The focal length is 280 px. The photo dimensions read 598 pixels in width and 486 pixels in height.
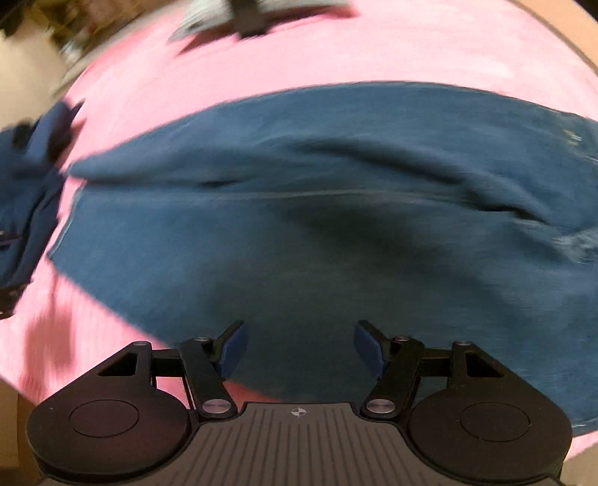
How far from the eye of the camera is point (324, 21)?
1.529 feet

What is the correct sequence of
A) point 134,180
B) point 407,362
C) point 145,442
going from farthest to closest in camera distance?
point 134,180, point 407,362, point 145,442

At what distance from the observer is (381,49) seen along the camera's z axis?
0.39 metres

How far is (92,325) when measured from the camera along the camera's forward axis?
0.27 m

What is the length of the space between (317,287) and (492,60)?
0.59 meters

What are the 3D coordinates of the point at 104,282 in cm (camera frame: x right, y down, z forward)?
(-24.6, 4.0, 29.1)

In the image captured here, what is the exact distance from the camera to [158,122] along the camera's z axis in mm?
406

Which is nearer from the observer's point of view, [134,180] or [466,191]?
[466,191]

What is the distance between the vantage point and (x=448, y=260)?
22.0 centimetres

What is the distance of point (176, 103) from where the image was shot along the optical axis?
41.8cm

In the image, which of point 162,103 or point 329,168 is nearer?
point 329,168

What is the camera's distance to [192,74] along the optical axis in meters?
0.46

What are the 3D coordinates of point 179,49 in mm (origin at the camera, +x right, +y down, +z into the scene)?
(-315, -551, 547)

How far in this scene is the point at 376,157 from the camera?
27.5cm

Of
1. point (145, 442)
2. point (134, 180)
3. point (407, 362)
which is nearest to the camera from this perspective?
point (145, 442)

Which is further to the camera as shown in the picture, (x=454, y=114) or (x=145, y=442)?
(x=454, y=114)

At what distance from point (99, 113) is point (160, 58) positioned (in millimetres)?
231

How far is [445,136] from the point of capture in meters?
0.27

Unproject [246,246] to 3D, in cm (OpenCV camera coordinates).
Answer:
(-4.8, -0.6, 26.8)

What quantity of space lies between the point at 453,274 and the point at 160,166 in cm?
37.5

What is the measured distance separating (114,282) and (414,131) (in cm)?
40.7

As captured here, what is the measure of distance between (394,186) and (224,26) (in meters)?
0.66

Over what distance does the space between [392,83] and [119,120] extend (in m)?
0.54
